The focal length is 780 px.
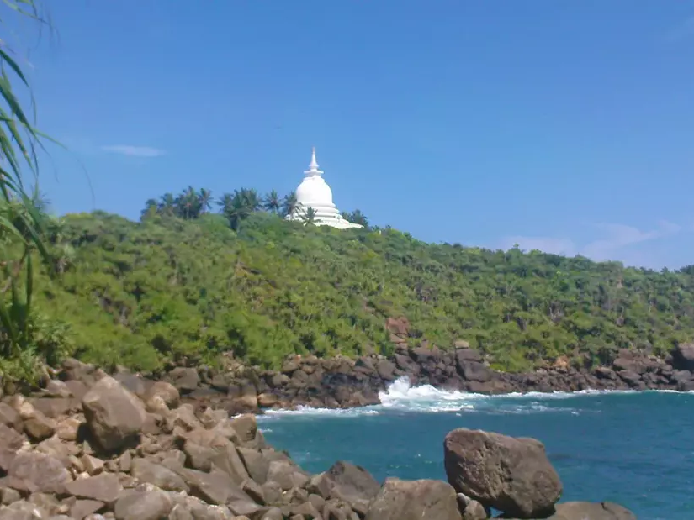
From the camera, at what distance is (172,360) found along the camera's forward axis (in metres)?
32.8

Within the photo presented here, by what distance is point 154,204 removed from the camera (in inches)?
2423

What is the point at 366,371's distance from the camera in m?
40.6

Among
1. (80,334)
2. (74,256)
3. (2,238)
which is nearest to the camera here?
(2,238)

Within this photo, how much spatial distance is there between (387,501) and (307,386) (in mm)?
24427

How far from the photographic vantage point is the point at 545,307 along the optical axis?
57.3m

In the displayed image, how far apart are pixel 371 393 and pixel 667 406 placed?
49.5 ft

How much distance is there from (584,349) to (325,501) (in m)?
43.2

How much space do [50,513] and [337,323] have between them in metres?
34.9

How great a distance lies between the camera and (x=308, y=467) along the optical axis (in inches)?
825

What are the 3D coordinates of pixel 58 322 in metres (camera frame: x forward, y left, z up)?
(15.96, 6.03, -1.30)

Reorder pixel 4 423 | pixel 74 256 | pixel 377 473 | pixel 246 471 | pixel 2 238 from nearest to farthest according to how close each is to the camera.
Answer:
pixel 2 238
pixel 4 423
pixel 246 471
pixel 377 473
pixel 74 256

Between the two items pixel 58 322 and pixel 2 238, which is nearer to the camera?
pixel 2 238

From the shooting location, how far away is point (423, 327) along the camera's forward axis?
1942 inches

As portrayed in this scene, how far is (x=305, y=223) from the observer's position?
217 ft

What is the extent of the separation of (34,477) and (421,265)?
169ft

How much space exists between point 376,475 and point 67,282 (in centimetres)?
2022

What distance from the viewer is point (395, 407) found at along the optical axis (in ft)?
118

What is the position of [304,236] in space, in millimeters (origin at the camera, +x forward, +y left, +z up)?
(57853, 3140, 1753)

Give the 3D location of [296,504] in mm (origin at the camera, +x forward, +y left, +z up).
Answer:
(12458, 811, -3925)

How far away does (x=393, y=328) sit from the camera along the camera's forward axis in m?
48.1

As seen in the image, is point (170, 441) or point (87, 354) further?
point (87, 354)
